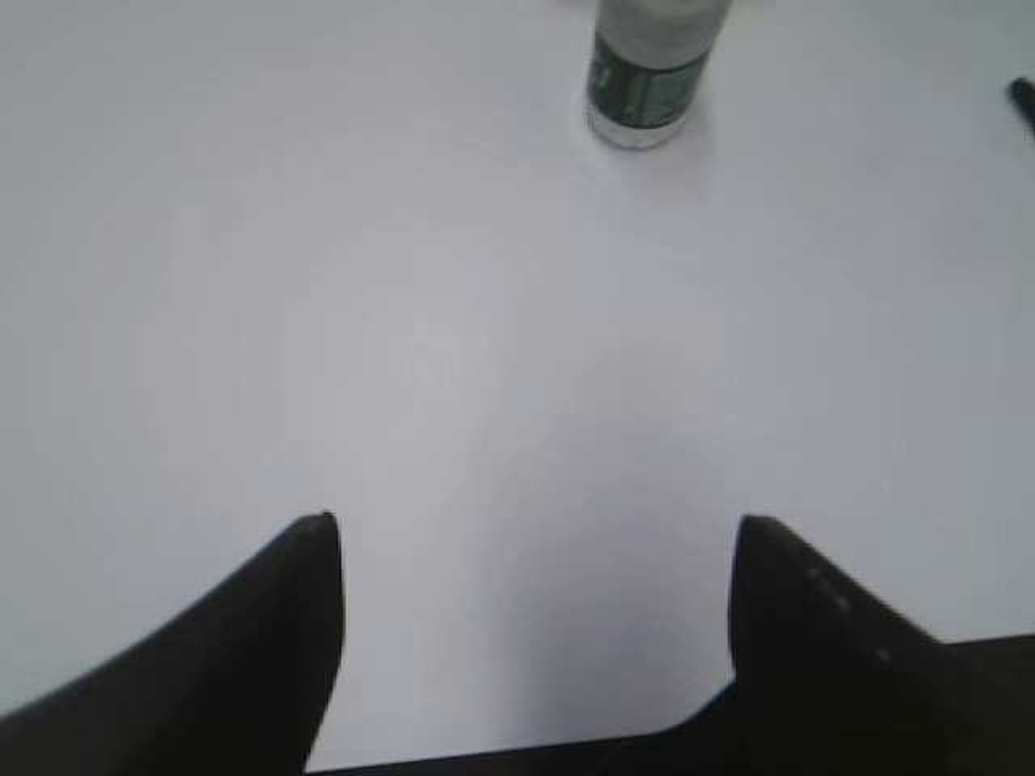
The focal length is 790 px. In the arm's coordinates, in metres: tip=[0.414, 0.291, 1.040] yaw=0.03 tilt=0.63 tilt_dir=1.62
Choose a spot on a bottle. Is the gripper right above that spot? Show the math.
Bottle: pixel (652, 49)
Where the gripper would land: (528, 574)
Error right in the image ≈ 0.054 m
Error up in the image ≈ 0.229 m
Image right, in the arm's axes = (cos(yaw), sin(yaw)) = (cos(0.03), sin(0.03)) = (1.000, 0.030)
Image up, in the arm's axes = (-sin(yaw), cos(yaw)) = (-0.030, 1.000)
Move = error right × image right + error up × image up = 0.054 × (1.000, 0.030) + 0.229 × (-0.030, 1.000) = (0.047, 0.231) m
Goal = tip + move = (0.414, 0.291) + (0.047, 0.231) = (0.461, 0.522) m
Distance to move = √(0.047² + 0.231²) = 0.236 m
Lined up (within 0.02 m)? 0.236 ≥ 0.02, so no
